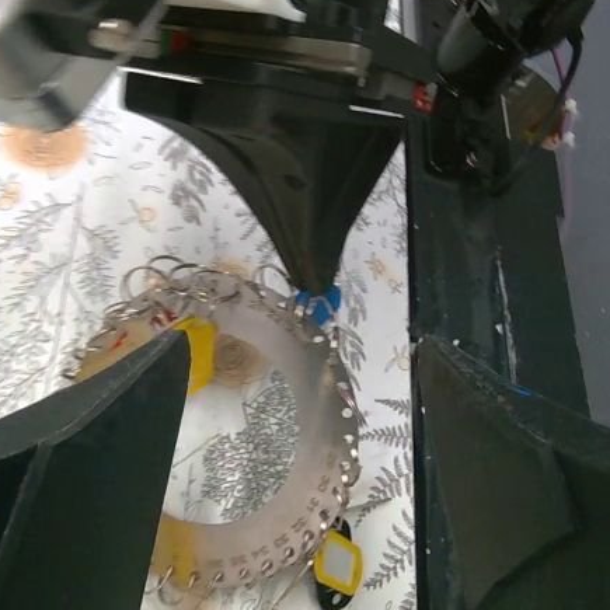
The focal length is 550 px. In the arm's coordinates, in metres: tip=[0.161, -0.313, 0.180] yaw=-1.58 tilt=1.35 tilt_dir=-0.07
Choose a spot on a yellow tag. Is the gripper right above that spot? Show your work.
Yellow tag: at (338, 560)
Where the gripper would land: (225, 444)
Gap right in the image ≈ 0.055 m
Gap up in the image ≈ -0.053 m
Image right, in the arm's axes = (cos(yaw), sin(yaw)) = (cos(-1.58), sin(-1.58)) = (-0.009, -1.000)
Image up, in the arm's axes = (-sin(yaw), cos(yaw)) = (1.000, -0.009)
Move = gap right * image right + gap up * image up = 0.055 * (-0.009, -1.000) + (-0.053) * (1.000, -0.009) = (-0.053, -0.055) m
Target = tip + move = (0.161, -0.313) + (-0.053, -0.055) = (0.108, -0.368) m
Length of the move = sqrt((-0.053)^2 + (-0.055)^2) = 0.076 m
Lined up (within 0.02 m)? 0.076 >= 0.02, so no
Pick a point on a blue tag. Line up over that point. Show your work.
Blue tag: at (320, 312)
Where the gripper would land: (225, 444)
Gap right in the image ≈ 0.030 m
Gap up in the image ≈ 0.048 m
Image right, in the arm's axes = (cos(yaw), sin(yaw)) = (cos(-1.58), sin(-1.58)) = (-0.009, -1.000)
Image up, in the arm's axes = (-sin(yaw), cos(yaw)) = (1.000, -0.009)
Move = gap right * image right + gap up * image up = 0.030 * (-0.009, -1.000) + 0.048 * (1.000, -0.009) = (0.048, -0.030) m
Target = tip + move = (0.161, -0.313) + (0.048, -0.030) = (0.209, -0.343) m
Length of the move = sqrt(0.048^2 + (-0.030)^2) = 0.057 m
Lined up before moving (within 0.02 m)? 0.057 >= 0.02, so no
